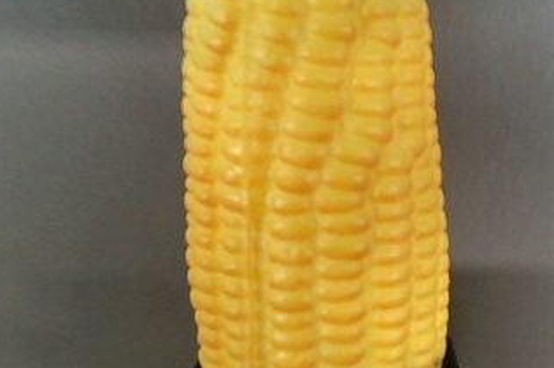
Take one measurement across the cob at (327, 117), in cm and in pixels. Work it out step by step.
Real size ~ 4.2 cm
Endpoints: (185, 126), (434, 112)
Apparent size = sqrt((434 - 185)**2 + (126 - 112)**2) = 249 px
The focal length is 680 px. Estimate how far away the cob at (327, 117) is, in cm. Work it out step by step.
Distance from the camera = focal length * real size / apparent size = 680 * 4.2 / 249 = 11.5 cm
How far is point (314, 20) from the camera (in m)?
0.105
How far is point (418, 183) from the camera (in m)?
0.116
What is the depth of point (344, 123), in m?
0.108
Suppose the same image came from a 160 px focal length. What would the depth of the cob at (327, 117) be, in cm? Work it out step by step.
Distance from the camera = focal length * real size / apparent size = 160 * 4.2 / 249 = 2.7 cm
